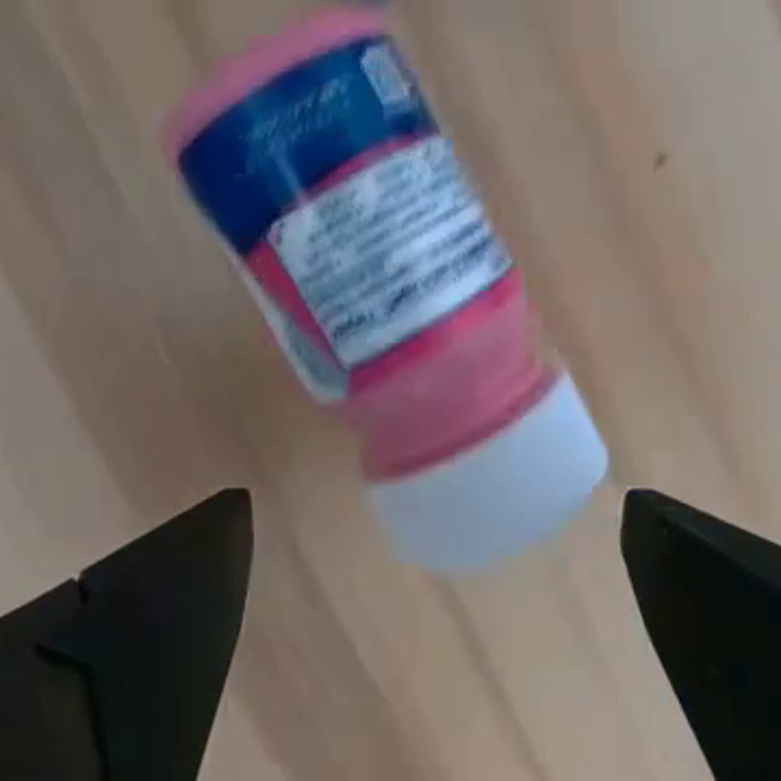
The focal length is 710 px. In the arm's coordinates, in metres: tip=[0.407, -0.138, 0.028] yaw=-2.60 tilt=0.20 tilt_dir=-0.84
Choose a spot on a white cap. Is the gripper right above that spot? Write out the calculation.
White cap: at (467, 510)
Going straight down, the gripper lands at: (448, 514)
Gap right in the picture ≈ 0.002 m
Gap up in the picture ≈ 0.002 m
Picture right, in the arm's axes = (cos(yaw), sin(yaw)) = (cos(-2.60), sin(-2.60)) = (-0.857, -0.516)
Picture up, in the arm's axes = (-sin(yaw), cos(yaw)) = (0.516, -0.857)
Move = gap right * picture right + gap up * picture up = 0.002 * (-0.857, -0.516) + 0.002 * (0.516, -0.857) = (-0.001, -0.003) m
New position = tip + move = (0.407, -0.138) + (-0.001, -0.003) = (0.406, -0.141) m
Distance to move = sqrt((-0.001)^2 + (-0.003)^2) = 0.003 m
Lined up (within 0.02 m)? 0.003 < 0.02, so yes
